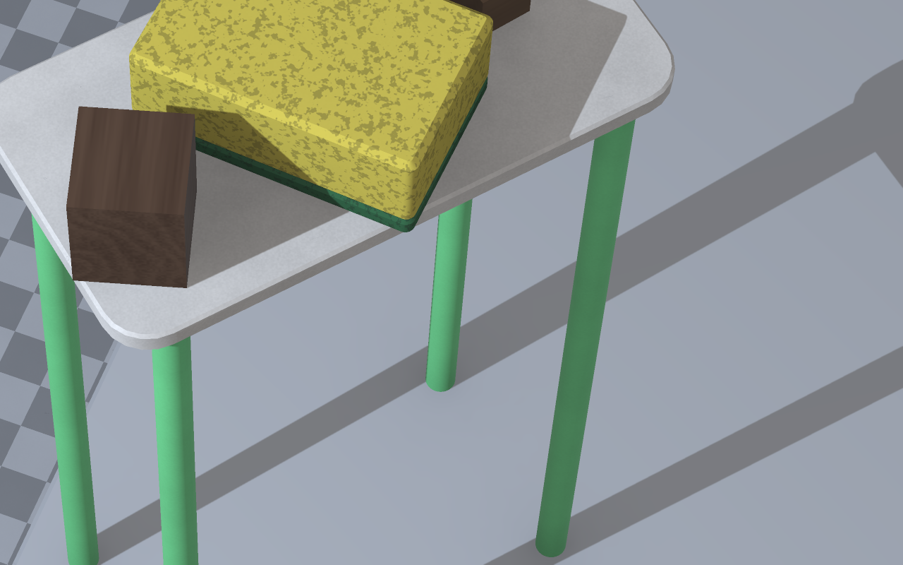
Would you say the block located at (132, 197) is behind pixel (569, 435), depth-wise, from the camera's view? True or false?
false
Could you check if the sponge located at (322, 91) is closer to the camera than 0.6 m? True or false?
false
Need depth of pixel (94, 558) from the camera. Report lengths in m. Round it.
about 1.3 m
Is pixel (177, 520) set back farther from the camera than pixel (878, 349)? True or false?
false
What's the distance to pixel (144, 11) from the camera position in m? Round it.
about 2.3 m
